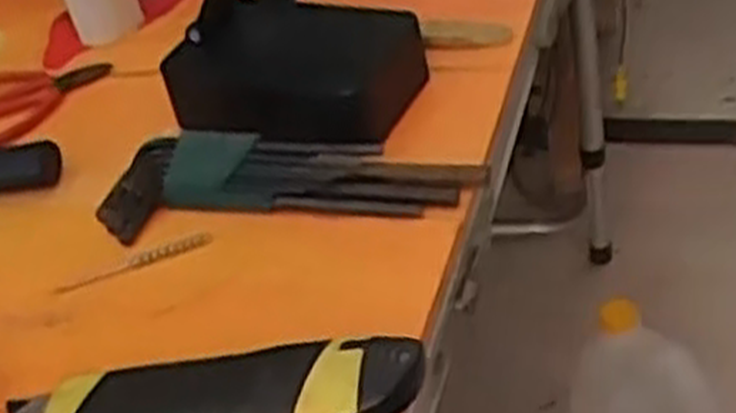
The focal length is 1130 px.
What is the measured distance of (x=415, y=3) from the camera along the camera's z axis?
25.31 inches

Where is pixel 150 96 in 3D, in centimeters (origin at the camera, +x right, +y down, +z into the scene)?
(-11.7, -5.9, 61.4)

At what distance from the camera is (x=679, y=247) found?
121.2 cm

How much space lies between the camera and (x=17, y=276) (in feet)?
1.71

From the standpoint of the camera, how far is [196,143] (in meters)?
0.55

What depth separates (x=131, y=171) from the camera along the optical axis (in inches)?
21.33

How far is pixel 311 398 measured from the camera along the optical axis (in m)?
0.40

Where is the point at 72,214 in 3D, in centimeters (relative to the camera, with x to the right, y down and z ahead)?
(-14.4, 0.4, 55.8)

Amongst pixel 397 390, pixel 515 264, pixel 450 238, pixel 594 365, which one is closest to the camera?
pixel 397 390

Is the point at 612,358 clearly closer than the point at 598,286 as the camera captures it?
Yes

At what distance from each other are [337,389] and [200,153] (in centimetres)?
18.5

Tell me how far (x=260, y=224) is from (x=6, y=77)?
0.772 ft

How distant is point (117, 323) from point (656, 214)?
870 millimetres

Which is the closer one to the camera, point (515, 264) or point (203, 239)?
point (203, 239)

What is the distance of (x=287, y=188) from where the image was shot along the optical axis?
1.717 feet

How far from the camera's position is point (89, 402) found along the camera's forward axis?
43.7 centimetres

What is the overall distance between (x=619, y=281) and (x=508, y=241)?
0.13 metres

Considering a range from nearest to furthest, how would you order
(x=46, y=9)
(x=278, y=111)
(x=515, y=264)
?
(x=278, y=111)
(x=46, y=9)
(x=515, y=264)

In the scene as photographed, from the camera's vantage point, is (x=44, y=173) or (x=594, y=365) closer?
(x=44, y=173)

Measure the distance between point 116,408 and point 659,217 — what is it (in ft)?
3.00

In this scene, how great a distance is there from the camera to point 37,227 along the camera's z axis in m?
0.55

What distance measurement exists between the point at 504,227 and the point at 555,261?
70 millimetres

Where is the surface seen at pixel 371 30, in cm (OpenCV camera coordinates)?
(0.2, -8.8, 56.4)
